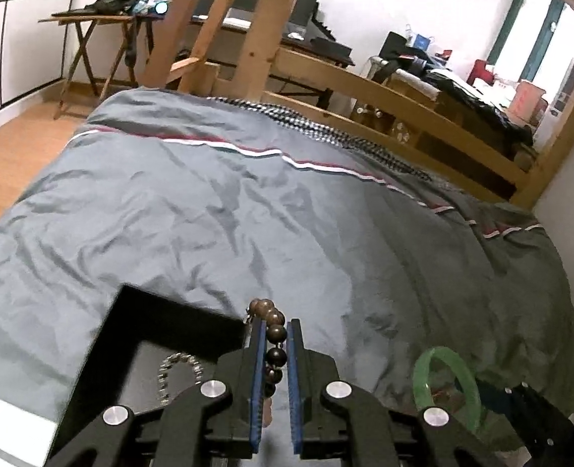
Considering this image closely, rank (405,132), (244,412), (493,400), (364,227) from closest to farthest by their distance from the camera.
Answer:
1. (244,412)
2. (493,400)
3. (364,227)
4. (405,132)

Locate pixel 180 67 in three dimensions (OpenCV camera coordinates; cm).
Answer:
(-24.6, -39.8, 63.4)

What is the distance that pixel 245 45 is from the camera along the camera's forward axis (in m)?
0.754

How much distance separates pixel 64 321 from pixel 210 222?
0.219 m

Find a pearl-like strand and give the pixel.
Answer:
(176, 373)

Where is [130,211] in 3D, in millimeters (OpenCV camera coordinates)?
(-198, -30, 361)

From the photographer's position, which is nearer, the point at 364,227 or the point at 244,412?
the point at 244,412

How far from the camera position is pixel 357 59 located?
1791 mm

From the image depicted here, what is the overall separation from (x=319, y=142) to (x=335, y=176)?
114mm

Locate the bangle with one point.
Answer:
(420, 371)

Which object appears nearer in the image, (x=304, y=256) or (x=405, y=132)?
(x=304, y=256)

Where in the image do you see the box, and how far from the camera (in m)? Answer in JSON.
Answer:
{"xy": [161, 320], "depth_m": 0.254}

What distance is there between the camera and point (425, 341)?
38.3 centimetres

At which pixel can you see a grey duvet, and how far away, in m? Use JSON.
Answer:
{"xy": [231, 204], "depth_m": 0.448}

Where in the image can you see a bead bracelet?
(275,357)

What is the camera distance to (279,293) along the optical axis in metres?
0.347

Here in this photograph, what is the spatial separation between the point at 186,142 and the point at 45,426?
0.486 metres

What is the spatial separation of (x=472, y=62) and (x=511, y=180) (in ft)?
3.711

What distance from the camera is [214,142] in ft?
1.789

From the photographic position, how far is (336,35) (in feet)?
5.668

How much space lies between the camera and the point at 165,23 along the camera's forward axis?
1.536 ft

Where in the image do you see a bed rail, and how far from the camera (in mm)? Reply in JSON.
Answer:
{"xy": [383, 98], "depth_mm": 841}

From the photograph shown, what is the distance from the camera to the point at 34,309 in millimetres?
230
